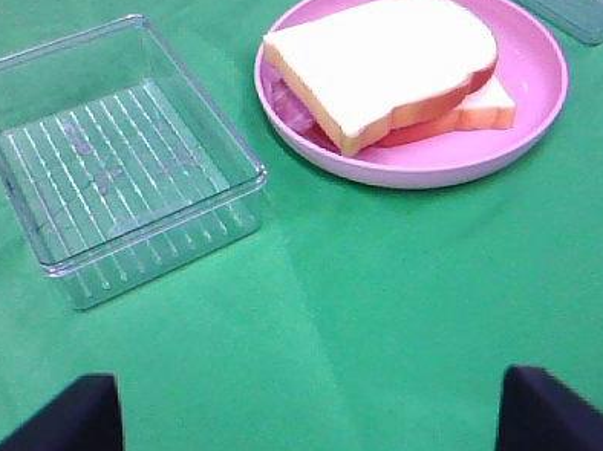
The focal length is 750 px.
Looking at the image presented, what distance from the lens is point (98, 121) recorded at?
534mm

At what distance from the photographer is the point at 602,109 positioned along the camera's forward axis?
525mm

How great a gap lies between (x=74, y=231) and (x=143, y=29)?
0.512ft

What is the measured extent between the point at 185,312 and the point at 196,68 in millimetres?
221

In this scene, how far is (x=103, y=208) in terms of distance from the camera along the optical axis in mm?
479

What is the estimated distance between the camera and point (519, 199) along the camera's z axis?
473mm

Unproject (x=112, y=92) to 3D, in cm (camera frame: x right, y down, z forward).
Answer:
(-13.8, -9.7, 55.3)

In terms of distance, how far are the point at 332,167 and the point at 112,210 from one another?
0.465 ft

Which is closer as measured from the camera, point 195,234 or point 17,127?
point 195,234

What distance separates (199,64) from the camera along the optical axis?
1.877ft

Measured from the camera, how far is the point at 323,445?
37.3 cm

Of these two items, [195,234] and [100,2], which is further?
[100,2]

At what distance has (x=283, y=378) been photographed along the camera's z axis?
397 millimetres

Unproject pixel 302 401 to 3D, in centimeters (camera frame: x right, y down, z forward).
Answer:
(0.0, 9.0, 38.8)

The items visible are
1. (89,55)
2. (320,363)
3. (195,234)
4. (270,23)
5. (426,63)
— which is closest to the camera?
(320,363)

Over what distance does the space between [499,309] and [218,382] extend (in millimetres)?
160

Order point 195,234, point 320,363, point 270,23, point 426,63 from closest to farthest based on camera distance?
point 320,363 < point 195,234 < point 426,63 < point 270,23

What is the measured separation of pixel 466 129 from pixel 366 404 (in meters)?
0.213

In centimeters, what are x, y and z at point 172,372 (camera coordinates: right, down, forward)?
(-6.9, 7.8, 40.2)

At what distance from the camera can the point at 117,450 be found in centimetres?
11.6

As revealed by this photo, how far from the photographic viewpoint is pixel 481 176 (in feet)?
1.566

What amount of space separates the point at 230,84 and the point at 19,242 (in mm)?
189

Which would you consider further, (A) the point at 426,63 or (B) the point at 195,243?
(A) the point at 426,63
